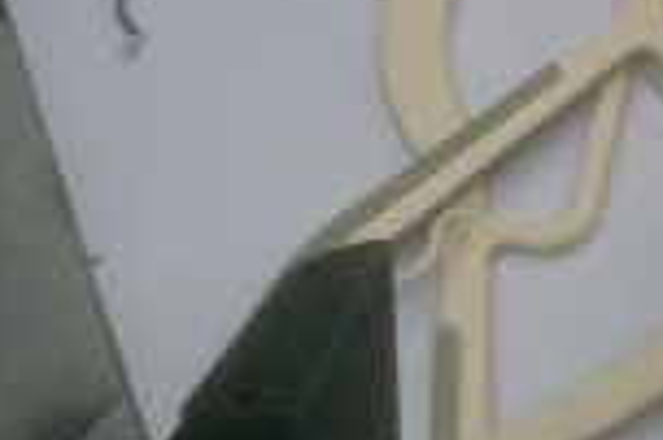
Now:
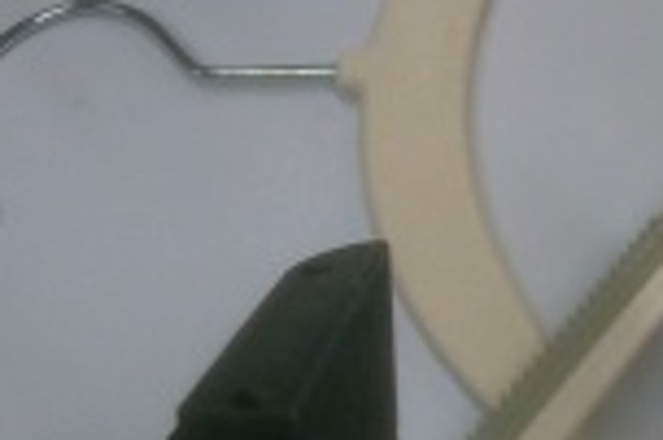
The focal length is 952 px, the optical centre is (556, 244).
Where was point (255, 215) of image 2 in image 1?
[304, 50]
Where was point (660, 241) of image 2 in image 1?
[549, 77]
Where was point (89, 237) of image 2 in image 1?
[199, 53]
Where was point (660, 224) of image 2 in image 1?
[552, 68]
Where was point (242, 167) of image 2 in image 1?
[302, 23]
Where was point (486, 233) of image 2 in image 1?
[446, 69]
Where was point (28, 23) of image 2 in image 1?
out of view
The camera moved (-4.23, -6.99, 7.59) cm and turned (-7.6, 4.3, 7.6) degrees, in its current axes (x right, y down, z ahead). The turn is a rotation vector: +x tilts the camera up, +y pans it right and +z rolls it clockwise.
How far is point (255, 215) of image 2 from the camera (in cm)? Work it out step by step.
Same point in image 1: (304, 50)
Lens distortion: small
Without the rotation = (304, 50) rotated by (7.6, -4.3, -7.6) degrees = (182, -50)
Parallax in y = -50 - 215 = -265 px
Pixels from centre = -50 - 244 = -294 px
Depth = (focal length * move down - pixels from centre * move ahead) / parallax = (952 * (-6.99) - (-294) * 7.59) / (-265) = (-6654.48 - (-2231.46)) / (-265) = -4423.02 / (-265) = 16.7 cm
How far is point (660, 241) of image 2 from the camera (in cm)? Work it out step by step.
Same point in image 1: (549, 77)
Lens distortion: small
Without the rotation = (549, 77) rotated by (7.6, -4.3, -7.6) degrees = (445, -50)
Parallax in y = -50 - 241 = -291 px
Pixels from centre = -50 - 244 = -294 px
Depth = (focal length * move down - pixels from centre * move ahead) / parallax = (952 * (-6.99) - (-294) * 7.59) / (-291) = (-6654.48 - (-2231.46)) / (-291) = -4423.02 / (-291) = 15.2 cm
